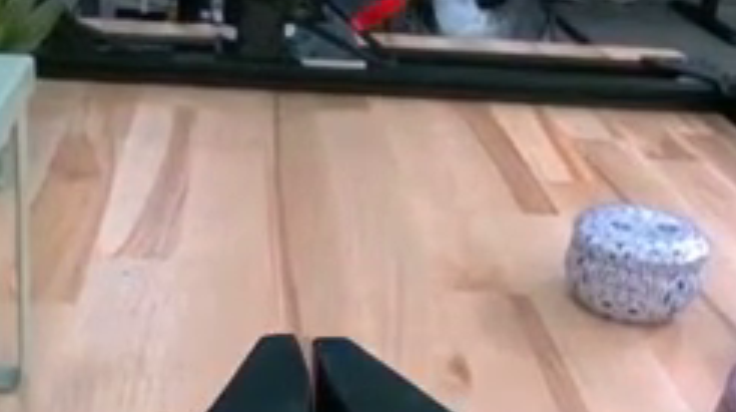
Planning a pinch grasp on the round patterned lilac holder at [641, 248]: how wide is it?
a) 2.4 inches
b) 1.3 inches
a
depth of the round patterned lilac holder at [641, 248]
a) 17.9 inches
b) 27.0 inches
a
